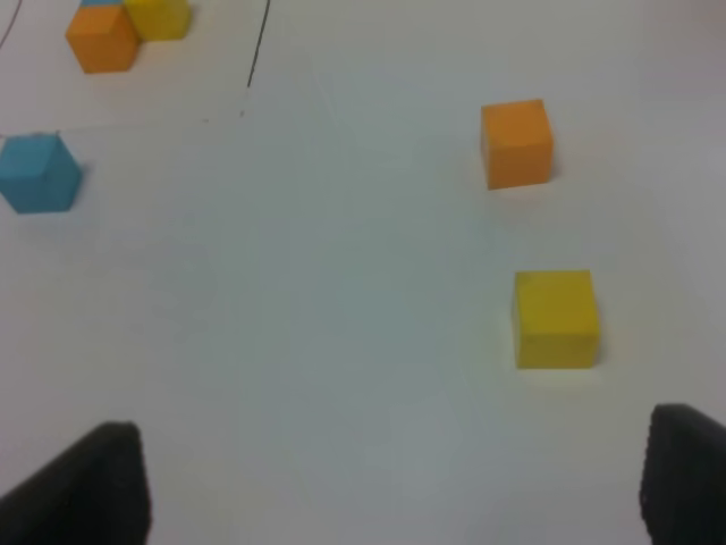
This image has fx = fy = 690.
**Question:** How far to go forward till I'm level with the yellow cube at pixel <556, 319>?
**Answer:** 20 cm.

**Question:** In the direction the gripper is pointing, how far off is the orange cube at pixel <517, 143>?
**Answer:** About 31 cm along the axis.

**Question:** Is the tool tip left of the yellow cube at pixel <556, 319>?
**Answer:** Yes

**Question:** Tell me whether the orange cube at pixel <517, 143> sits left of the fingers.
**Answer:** No

